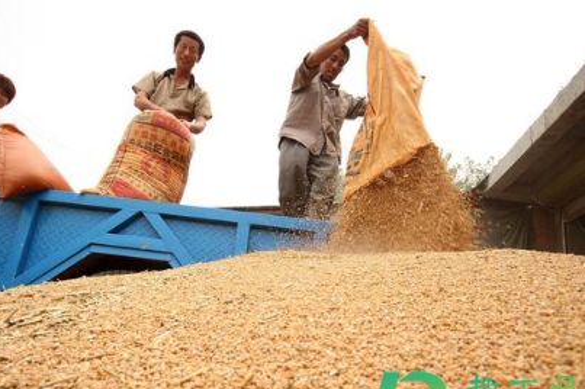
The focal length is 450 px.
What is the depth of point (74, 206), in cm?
250.1
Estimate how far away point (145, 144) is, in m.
2.547
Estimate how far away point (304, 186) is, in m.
2.846
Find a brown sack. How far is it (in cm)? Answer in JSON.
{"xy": [386, 116], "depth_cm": 228.3}
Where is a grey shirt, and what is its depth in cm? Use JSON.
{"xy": [318, 112], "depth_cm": 300.7}
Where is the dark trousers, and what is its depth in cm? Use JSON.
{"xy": [305, 182], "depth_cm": 284.6}
